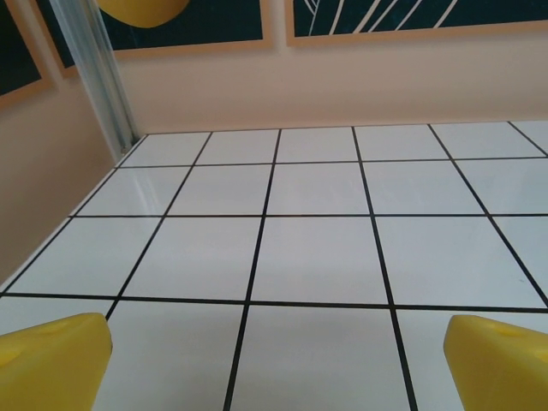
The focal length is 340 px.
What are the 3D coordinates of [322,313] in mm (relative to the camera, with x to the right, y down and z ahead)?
(34, 72, 228)

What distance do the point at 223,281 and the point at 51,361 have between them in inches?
7.38

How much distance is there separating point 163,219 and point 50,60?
266mm

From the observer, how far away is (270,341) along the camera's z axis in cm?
21.5

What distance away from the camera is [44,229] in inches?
14.66

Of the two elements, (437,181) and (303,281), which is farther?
(437,181)

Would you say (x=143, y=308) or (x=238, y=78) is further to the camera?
(x=238, y=78)

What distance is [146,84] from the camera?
1.647 ft

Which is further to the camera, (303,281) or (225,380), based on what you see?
(303,281)

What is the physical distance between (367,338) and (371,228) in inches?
4.29

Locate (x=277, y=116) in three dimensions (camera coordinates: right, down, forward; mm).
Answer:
(8, -136, 506)

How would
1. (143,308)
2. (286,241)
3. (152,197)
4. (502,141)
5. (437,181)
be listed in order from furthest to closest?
(502,141), (152,197), (437,181), (286,241), (143,308)

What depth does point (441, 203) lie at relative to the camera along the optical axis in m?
0.314

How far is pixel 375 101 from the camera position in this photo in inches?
18.75

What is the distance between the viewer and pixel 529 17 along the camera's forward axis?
1.315 ft

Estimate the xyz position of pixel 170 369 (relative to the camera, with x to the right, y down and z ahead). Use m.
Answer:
(-0.062, 0.099, 0.205)

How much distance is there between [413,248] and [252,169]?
19.9 centimetres

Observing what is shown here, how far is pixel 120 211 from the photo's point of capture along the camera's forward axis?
1.141ft

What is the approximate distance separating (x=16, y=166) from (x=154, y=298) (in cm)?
23.8

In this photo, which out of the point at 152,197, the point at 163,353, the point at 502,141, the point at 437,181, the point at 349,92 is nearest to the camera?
the point at 163,353

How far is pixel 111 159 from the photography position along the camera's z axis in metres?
0.519

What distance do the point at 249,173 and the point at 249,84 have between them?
6.59 inches

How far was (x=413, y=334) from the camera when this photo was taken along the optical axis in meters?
0.210
